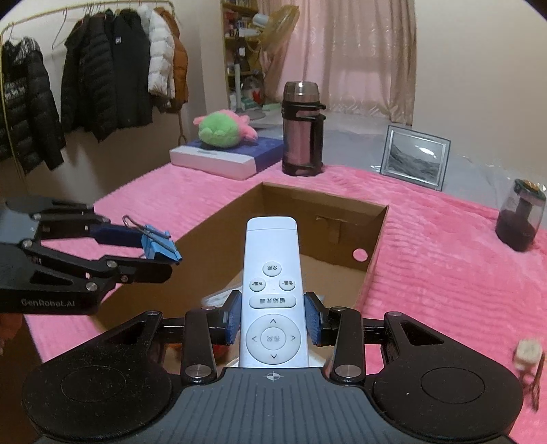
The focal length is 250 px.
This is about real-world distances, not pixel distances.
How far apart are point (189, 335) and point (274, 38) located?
1.976 meters

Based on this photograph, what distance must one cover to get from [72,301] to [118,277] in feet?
0.128

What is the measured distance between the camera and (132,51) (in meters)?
0.848

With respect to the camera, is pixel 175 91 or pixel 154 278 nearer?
pixel 154 278

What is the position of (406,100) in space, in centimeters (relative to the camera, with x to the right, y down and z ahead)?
(102.2, -100.2, 152.1)

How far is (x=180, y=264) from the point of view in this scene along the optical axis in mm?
306

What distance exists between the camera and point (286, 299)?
137 mm

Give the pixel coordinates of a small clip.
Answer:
(528, 355)

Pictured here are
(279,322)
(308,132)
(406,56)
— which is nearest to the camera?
(279,322)

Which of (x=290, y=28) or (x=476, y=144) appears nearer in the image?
(x=476, y=144)

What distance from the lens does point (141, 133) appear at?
4.835 ft

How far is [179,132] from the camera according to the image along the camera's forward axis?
1.699m

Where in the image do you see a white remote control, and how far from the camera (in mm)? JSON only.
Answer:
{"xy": [272, 290], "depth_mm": 141}

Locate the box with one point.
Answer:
[374, 236]

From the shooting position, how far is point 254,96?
6.879 feet

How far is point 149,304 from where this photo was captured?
269mm

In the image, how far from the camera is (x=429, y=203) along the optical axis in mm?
558

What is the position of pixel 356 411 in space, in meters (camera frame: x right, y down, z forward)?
(0.018, 0.037, 0.042)

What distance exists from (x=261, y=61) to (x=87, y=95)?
167.1cm

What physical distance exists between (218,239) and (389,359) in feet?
1.037
